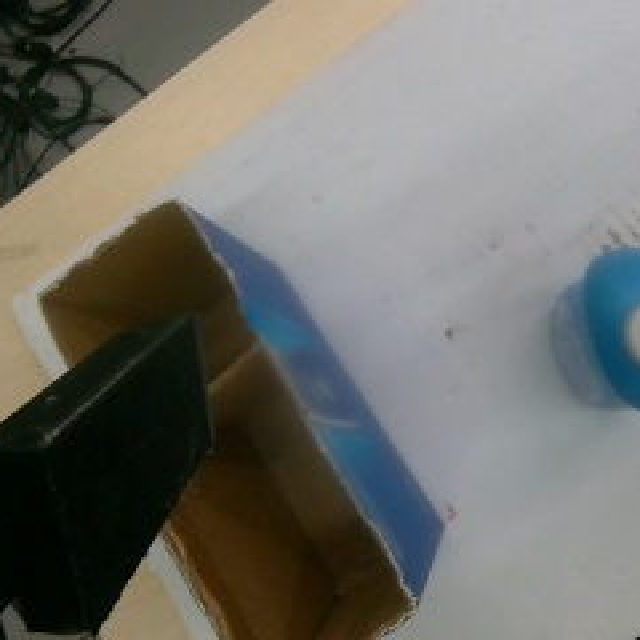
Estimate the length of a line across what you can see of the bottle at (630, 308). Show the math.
True size ≈ 7.8 cm
Opposite edges: (630, 249), (630, 406)
Apparent size = 406 − 249 = 157 px
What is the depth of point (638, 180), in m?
0.443
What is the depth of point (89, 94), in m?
1.256
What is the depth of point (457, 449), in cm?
43.9
